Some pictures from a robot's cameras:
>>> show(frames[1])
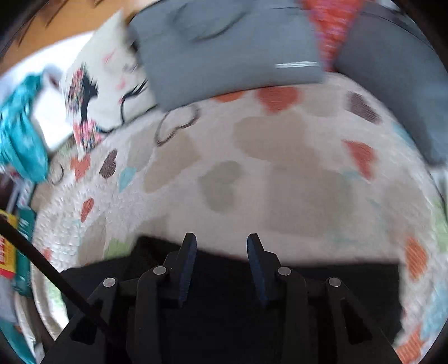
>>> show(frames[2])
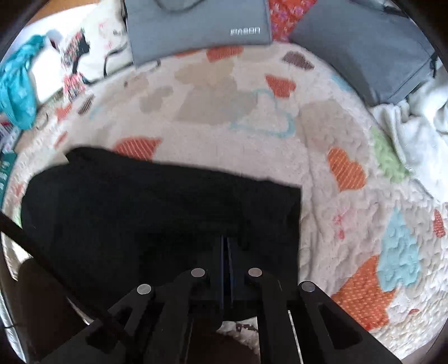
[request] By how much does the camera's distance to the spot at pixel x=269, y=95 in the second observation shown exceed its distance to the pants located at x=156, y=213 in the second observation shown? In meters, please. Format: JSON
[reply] {"answer_m": 0.065}
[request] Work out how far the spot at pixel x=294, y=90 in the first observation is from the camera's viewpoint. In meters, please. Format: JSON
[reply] {"answer_m": 0.267}
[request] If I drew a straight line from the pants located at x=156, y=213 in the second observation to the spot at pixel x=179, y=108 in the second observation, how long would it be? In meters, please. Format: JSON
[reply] {"answer_m": 0.158}
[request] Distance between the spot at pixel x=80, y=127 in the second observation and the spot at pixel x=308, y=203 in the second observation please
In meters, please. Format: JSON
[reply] {"answer_m": 0.489}
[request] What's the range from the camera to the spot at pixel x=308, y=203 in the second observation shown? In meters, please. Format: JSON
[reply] {"answer_m": 0.151}
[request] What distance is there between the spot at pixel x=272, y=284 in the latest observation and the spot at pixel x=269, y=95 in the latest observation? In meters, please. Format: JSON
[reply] {"answer_m": 0.241}
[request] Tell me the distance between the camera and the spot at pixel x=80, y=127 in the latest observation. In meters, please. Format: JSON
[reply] {"answer_m": 0.297}
